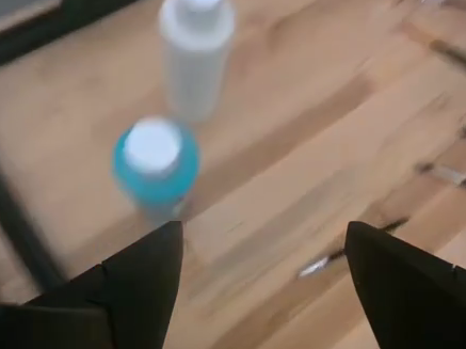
If the robot shifts sideways to the camera's left, does it go away from or toward the white cap @ (x=154, y=141)?
Toward.
Would you need to add to the small blue bottle @ (x=156, y=162)'s x-coordinate to reach the centre's x?
Yes.
